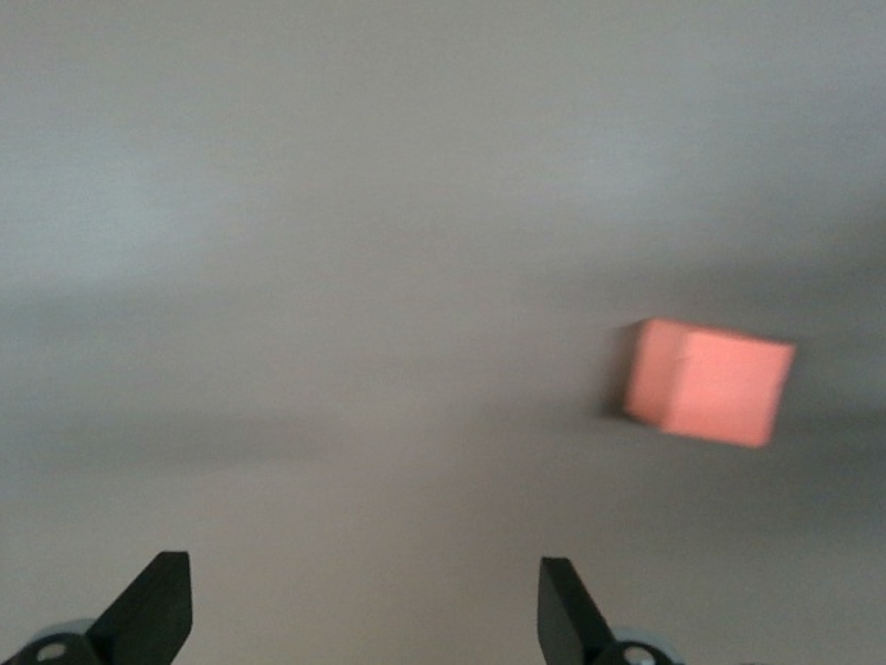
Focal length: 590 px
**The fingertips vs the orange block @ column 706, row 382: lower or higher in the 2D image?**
The fingertips are lower in the 2D image.

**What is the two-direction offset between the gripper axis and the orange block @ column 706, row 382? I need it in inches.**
Shift 7.1 inches right and 1.5 inches up.

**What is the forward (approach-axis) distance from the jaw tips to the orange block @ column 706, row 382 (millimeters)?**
170 millimeters.

